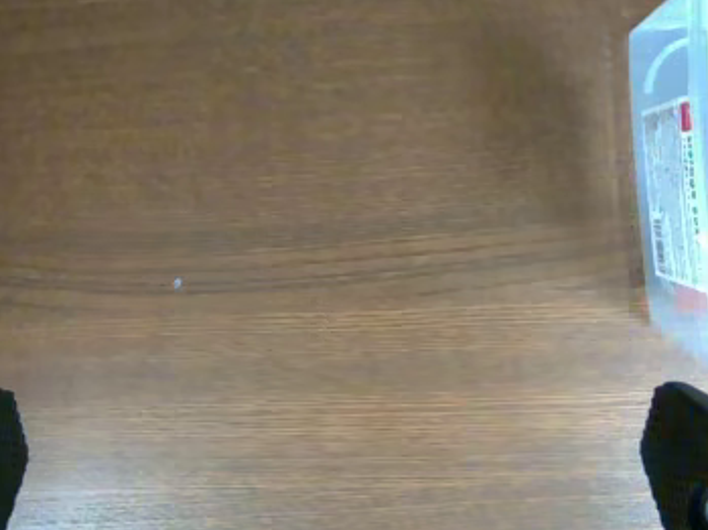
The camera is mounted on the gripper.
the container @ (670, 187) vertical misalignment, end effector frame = Down 5.5cm
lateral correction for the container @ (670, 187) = Right
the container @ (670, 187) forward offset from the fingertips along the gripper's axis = 19.0cm
